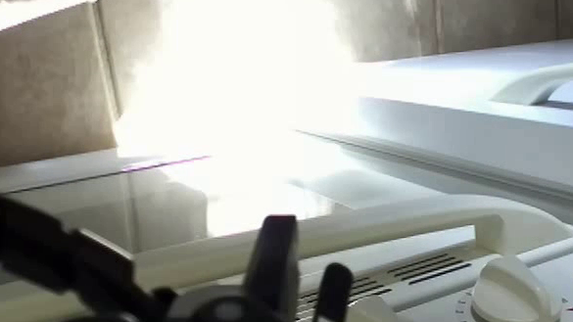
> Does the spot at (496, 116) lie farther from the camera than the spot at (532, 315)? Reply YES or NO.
YES
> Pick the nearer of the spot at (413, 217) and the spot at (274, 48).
The spot at (413, 217)
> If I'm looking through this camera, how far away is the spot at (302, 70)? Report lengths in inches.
50.1 in
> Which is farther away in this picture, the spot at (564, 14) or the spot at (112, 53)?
The spot at (564, 14)
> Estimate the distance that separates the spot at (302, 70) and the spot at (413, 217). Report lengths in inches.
33.8 in
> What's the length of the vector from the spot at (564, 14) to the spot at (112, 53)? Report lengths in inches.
37.8 in
